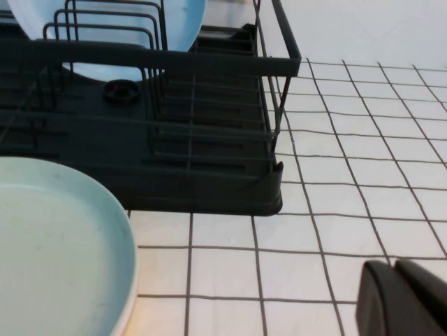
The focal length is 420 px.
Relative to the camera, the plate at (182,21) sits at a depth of 18.2 in.
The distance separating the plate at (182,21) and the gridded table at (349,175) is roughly 9.5 in.
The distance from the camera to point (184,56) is 10.3 in.
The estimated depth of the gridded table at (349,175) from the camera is 15.9 in.
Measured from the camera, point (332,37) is 22.4 in away.
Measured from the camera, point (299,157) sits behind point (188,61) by 6.0 in.
